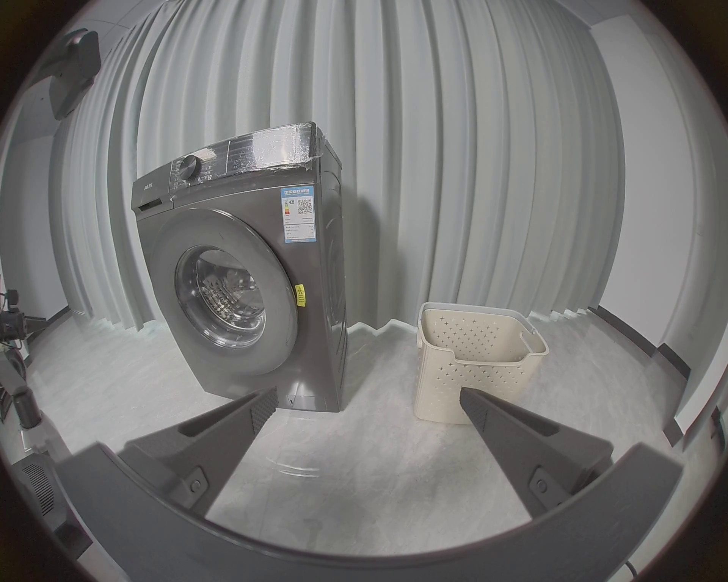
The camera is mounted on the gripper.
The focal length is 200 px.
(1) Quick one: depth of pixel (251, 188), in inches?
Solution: 13.4in.
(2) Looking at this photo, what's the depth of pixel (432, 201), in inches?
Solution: 34.2in.
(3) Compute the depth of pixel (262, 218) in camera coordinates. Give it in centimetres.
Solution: 37.0cm.
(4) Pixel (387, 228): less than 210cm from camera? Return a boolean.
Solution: True
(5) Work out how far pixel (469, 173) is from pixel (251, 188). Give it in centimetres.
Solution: 94.9cm.
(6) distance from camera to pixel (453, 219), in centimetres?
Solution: 92.2cm.
